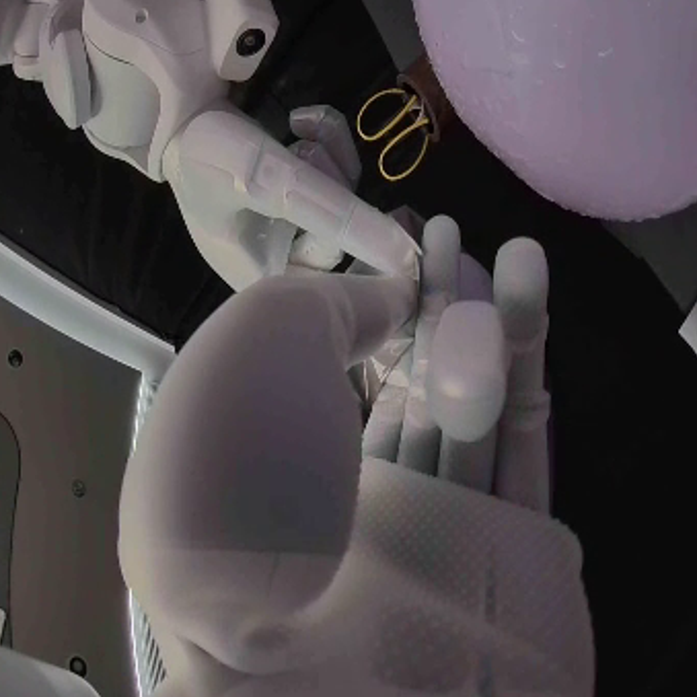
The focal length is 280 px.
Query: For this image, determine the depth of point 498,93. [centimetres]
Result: 6.9 centimetres
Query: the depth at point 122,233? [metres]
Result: 1.026 metres
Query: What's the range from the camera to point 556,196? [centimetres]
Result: 8.9 centimetres
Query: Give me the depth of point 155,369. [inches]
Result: 56.6 inches
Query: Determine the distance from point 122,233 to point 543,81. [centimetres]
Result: 155.1 centimetres
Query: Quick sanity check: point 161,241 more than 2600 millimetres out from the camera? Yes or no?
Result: No
